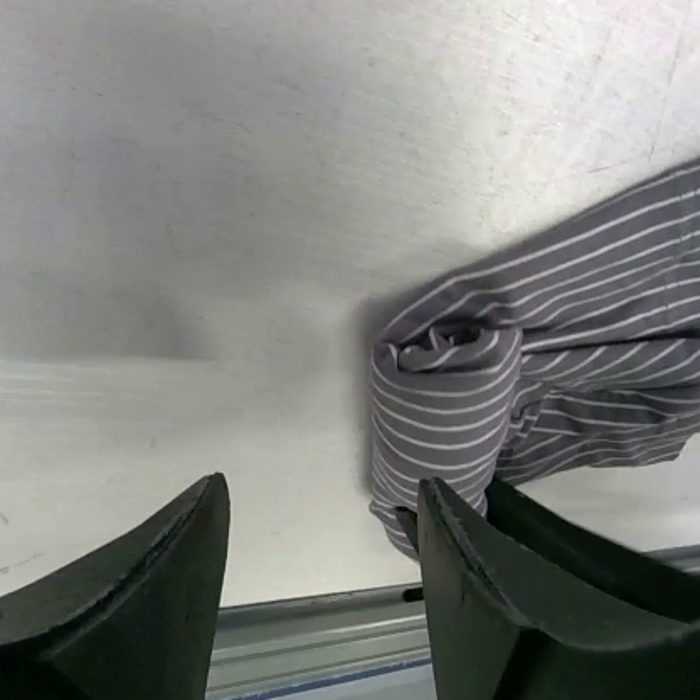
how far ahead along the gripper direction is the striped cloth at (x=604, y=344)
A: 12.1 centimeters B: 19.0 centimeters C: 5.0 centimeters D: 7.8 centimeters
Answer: D: 7.8 centimeters
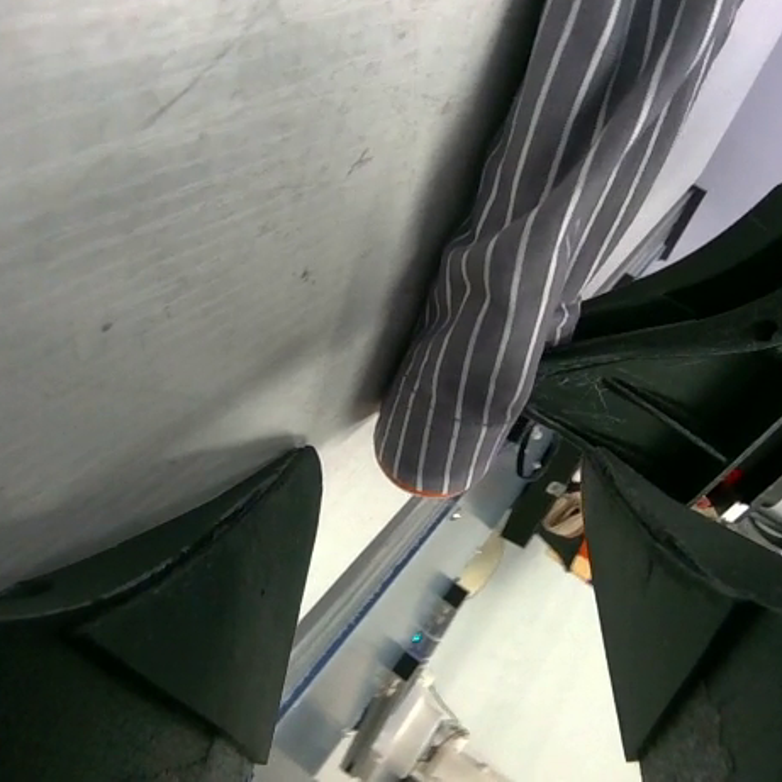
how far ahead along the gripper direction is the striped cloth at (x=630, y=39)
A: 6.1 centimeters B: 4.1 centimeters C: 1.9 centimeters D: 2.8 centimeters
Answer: B: 4.1 centimeters
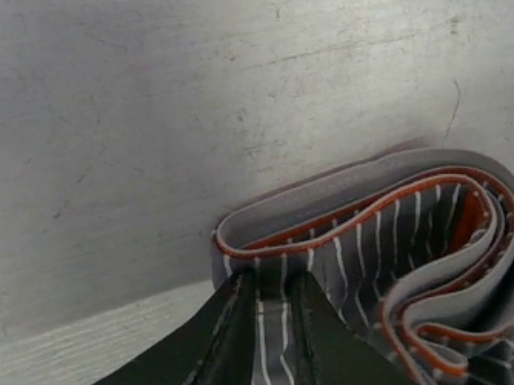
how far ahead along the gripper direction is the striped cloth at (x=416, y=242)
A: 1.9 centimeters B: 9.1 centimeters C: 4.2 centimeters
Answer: A: 1.9 centimeters
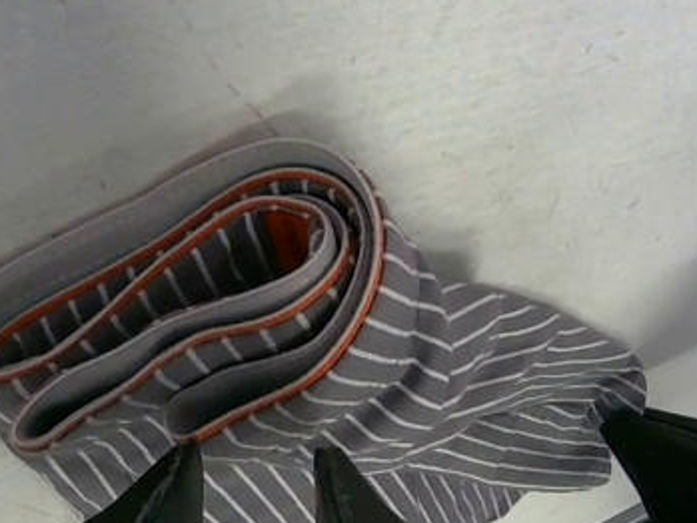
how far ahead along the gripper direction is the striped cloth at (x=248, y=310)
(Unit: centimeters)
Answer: 1.9 centimeters
